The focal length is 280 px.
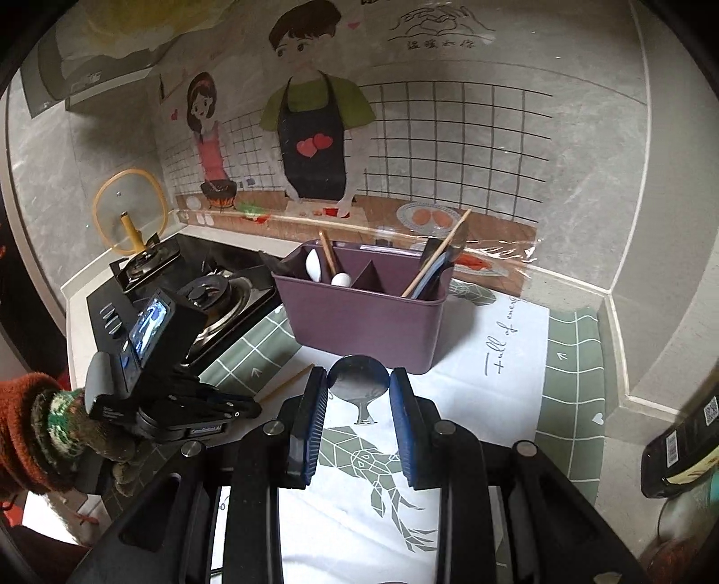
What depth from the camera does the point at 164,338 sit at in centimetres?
15.0

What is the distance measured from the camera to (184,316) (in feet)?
0.527

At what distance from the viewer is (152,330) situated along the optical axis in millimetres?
158

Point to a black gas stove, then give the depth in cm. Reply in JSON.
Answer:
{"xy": [202, 292], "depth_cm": 40.6}

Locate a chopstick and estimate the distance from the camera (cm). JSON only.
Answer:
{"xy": [442, 247], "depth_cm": 27.2}

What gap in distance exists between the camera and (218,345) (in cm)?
35.9

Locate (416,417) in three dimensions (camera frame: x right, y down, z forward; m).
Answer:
(0.020, 0.038, 0.087)

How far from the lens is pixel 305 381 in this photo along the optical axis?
1.017ft

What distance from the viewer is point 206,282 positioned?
1.453 feet

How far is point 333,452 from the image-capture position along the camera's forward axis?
238 mm

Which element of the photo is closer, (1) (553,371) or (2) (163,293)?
(2) (163,293)

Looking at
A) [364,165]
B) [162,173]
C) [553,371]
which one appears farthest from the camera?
[162,173]

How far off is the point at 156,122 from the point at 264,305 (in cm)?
96.7

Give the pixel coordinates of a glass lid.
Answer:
[128,211]

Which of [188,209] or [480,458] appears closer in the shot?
[480,458]

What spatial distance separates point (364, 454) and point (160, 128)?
1.178 meters

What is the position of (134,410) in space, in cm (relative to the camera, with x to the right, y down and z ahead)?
(-15.3, 7.2, 13.2)

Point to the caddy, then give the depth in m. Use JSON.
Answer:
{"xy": [364, 315], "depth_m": 0.273}

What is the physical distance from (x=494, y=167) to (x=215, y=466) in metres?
0.409

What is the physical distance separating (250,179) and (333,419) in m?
0.578

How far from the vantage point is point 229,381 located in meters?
0.308

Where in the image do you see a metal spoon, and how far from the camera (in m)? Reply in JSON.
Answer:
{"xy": [358, 382], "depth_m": 0.123}
